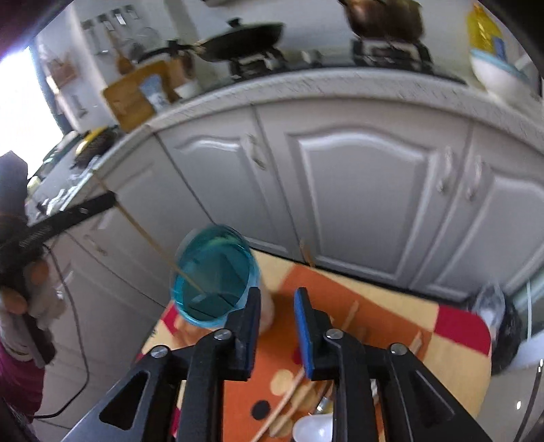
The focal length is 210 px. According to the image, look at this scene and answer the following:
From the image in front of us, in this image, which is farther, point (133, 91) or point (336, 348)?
point (133, 91)

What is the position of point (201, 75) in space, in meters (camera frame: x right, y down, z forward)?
(-0.360, -0.824, 0.757)

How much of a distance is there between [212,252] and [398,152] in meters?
0.378

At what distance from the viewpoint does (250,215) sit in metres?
0.778

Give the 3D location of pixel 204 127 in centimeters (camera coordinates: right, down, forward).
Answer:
(-19.3, -31.4, 49.7)

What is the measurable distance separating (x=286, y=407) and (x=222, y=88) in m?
0.662

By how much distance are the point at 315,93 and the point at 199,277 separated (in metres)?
0.353

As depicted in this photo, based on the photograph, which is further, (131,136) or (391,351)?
(131,136)

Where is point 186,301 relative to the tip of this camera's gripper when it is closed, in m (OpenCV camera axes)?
(-0.115, 0.043, 0.120)

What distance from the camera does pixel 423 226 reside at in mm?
428

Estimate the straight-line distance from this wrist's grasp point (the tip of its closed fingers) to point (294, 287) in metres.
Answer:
0.214

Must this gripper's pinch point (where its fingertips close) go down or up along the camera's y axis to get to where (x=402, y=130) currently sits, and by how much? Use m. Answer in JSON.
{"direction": "up", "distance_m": 0.235}

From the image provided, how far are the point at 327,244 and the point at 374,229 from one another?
0.201m

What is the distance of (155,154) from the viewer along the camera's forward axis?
2.067ft

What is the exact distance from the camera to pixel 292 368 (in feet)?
0.846

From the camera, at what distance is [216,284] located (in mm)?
283

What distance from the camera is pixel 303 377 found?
0.245 metres

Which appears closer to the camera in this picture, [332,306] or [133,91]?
[332,306]

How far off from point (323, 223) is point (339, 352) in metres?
0.573

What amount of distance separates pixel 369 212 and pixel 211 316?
438 mm

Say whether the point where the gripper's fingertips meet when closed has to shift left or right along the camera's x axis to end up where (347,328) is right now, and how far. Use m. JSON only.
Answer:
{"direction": "right", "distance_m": 0.105}

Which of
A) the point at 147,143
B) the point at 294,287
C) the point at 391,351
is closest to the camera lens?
the point at 391,351

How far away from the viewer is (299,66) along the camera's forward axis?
0.350m

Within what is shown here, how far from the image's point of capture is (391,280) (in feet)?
2.238

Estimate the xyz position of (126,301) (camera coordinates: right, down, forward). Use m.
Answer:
(-0.577, 0.234, 0.647)

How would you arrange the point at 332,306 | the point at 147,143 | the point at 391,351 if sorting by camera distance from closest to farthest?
the point at 391,351 → the point at 332,306 → the point at 147,143

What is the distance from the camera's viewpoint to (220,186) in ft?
2.313
